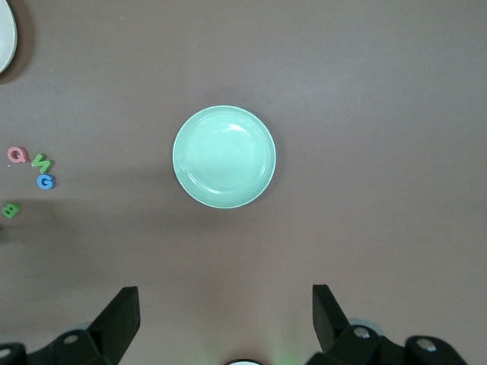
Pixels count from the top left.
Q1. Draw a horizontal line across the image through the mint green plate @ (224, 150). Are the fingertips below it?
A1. Yes.

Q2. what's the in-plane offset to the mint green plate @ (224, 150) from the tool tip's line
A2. Just 27 millimetres left and 77 millimetres up.

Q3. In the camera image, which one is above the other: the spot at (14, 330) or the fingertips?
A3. The fingertips appear above the spot at (14, 330) in the camera image.

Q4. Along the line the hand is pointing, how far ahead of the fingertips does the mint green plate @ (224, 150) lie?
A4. 431 millimetres from the fingertips.

